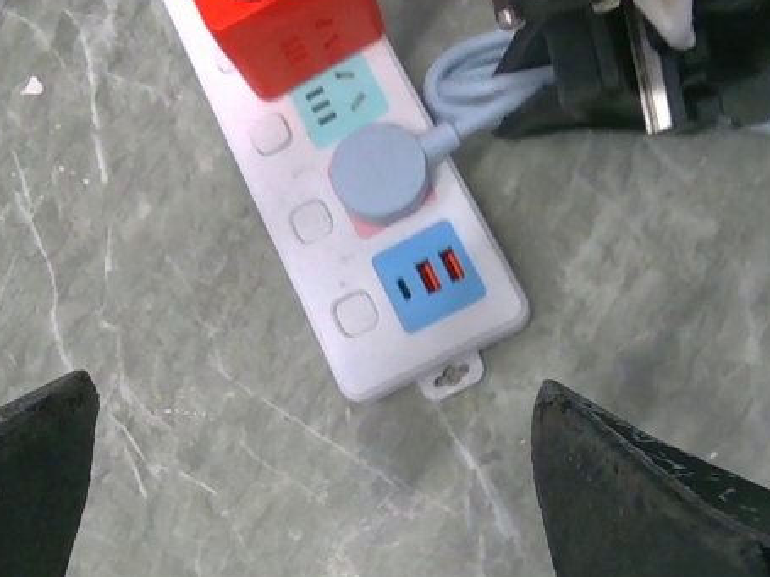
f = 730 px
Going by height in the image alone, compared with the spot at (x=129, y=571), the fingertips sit higher.
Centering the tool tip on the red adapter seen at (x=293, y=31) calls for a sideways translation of 0.5 in to the left.
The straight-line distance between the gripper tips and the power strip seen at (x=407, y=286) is 5.5 in.
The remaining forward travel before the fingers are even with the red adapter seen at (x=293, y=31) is 6.4 in.
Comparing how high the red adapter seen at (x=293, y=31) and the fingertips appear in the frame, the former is higher.
